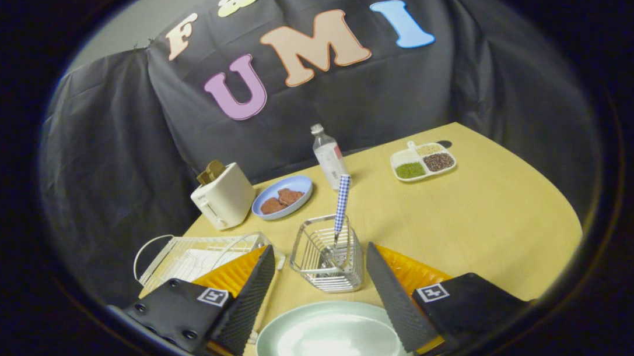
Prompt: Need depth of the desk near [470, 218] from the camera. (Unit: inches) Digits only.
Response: 9.3

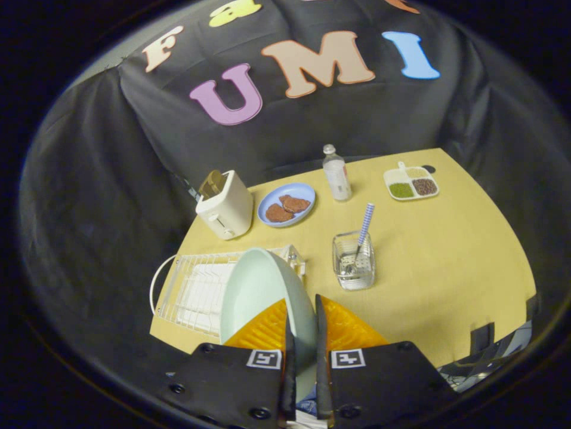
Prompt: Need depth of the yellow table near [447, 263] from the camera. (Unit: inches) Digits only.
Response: 11.9

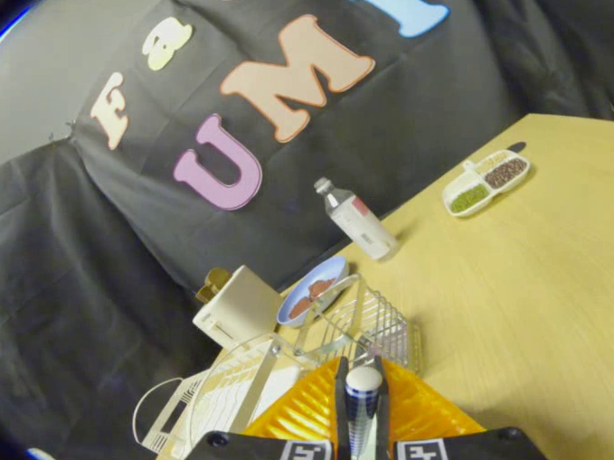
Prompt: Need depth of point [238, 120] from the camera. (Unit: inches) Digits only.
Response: 32.9

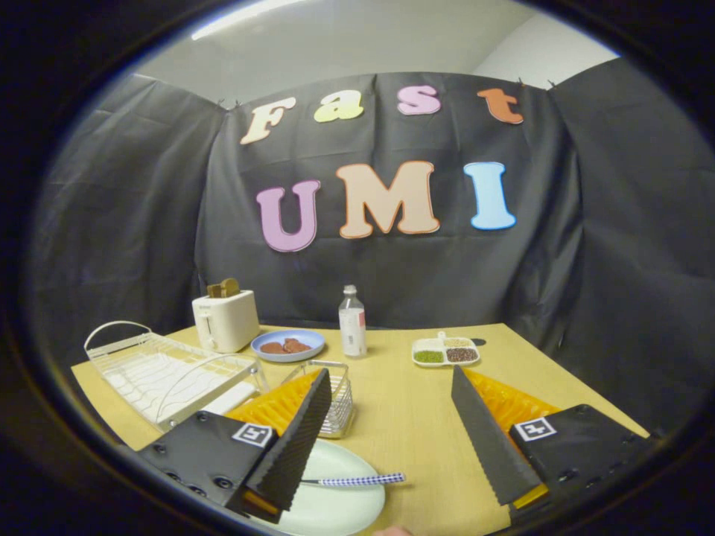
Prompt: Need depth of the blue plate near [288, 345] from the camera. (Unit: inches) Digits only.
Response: 24.0

